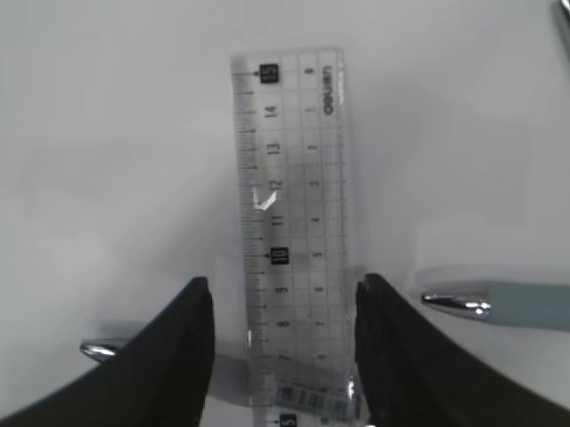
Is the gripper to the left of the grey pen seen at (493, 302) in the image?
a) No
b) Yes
b

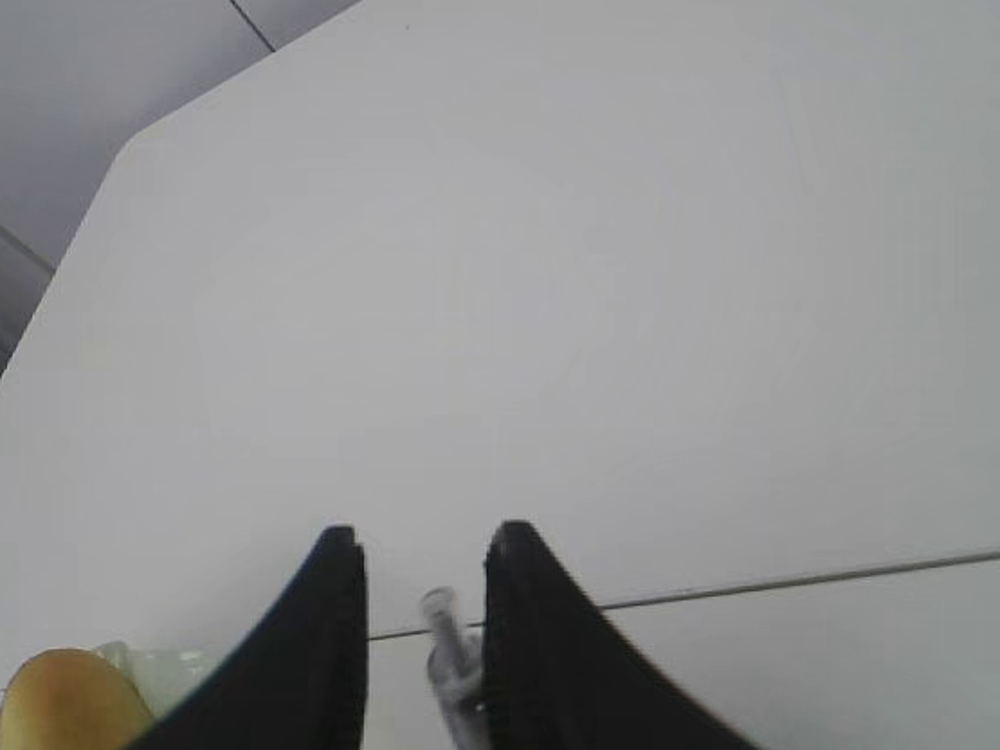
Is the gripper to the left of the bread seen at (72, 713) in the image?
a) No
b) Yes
a

